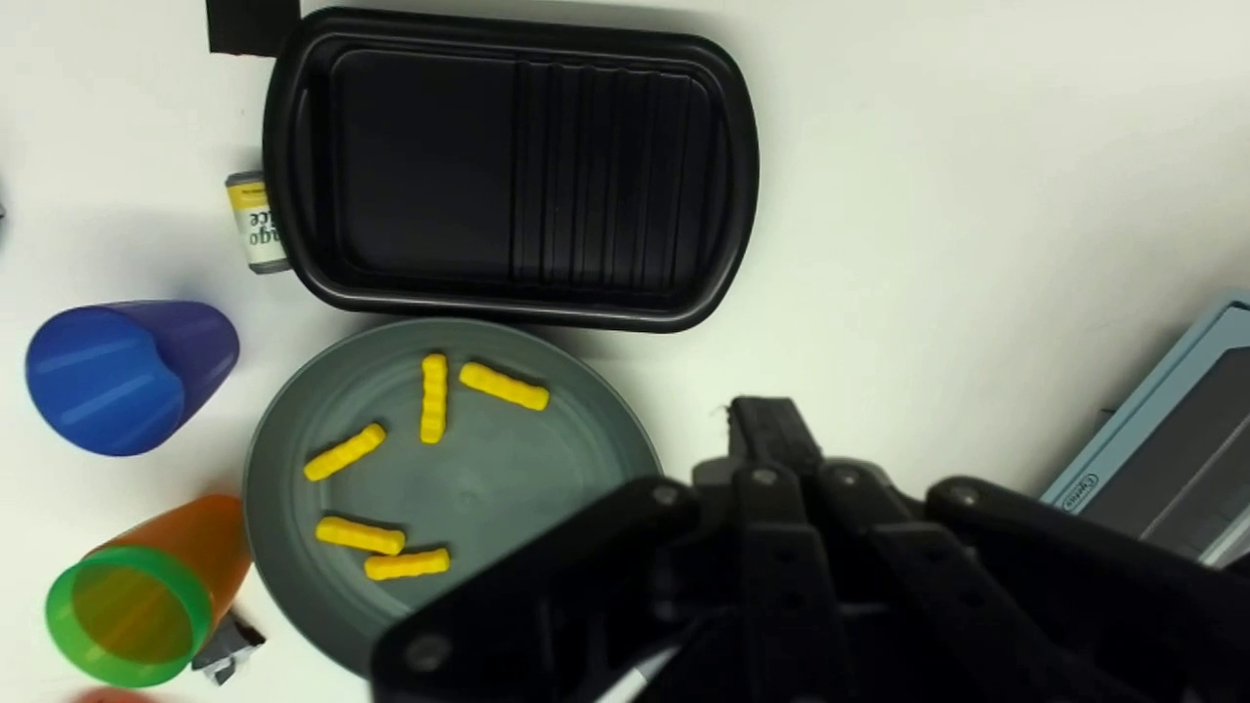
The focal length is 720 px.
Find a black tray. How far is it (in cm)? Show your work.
Location: (508, 176)
Opposite edges: (262, 152), (757, 189)
Size in pixels = √((757 − 262)² + (189 − 152)²) = 496 px
Actual size ≈ 26.1 cm
Distance from the camera = focal length × actual size / size in pixels = 720 × 26.1 / 496 = 37.9 cm
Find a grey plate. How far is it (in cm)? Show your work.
Location: (488, 487)
Opposite edges: (259, 573), (572, 357)
Size in pixels = √((572 − 259)² + (573 − 357)²) = 380 px
Actual size ≈ 23.6 cm
Distance from the camera = focal length × actual size / size in pixels = 720 × 23.6 / 380 = 44.7 cm
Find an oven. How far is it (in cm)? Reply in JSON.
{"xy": [1161, 497], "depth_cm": 37.4}
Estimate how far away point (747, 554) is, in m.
0.098
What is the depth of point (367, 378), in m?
0.428
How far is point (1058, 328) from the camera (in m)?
0.428
